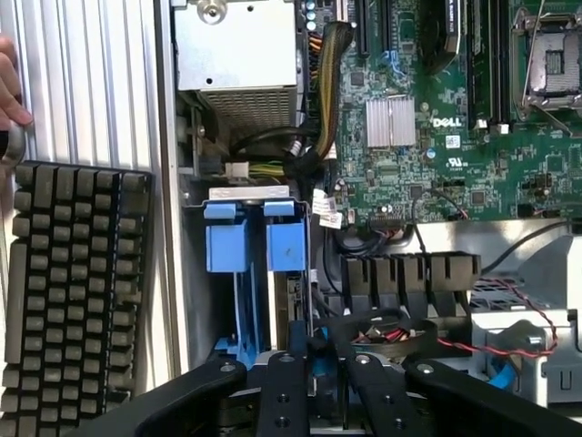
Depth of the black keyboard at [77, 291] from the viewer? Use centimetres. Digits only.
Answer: 32.9
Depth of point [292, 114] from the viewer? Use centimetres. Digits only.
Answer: 24.5
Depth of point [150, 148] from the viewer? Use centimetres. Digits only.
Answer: 36.0
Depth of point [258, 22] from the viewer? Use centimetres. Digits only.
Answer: 18.5
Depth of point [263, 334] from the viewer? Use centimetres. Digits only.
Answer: 24.9
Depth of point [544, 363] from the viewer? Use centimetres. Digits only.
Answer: 19.9
